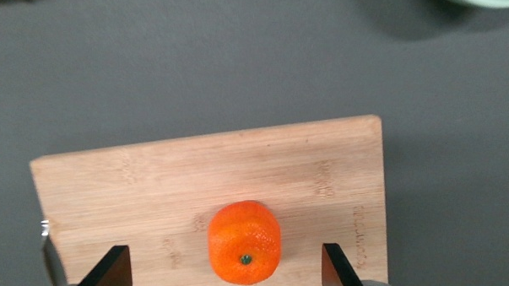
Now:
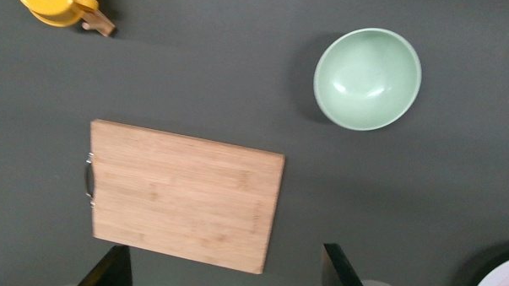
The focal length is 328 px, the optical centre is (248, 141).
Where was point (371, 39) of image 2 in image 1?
out of view
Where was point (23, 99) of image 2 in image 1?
out of view
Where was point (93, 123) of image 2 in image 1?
[34, 164]
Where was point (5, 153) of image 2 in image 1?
out of view
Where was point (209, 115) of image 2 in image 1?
[232, 85]
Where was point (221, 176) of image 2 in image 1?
[282, 185]
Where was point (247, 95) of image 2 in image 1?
[288, 30]
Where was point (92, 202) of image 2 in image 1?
out of view
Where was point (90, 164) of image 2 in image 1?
[49, 240]
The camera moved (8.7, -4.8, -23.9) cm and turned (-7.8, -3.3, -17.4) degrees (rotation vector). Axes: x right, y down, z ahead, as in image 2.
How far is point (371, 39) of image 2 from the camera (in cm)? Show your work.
Same point in image 1: out of view, so can't triangulate
Depth by eye ≈ 43.6 cm
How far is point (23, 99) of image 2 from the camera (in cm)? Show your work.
Same point in image 1: out of view, so can't triangulate
Depth by eye ≈ 57.1 cm
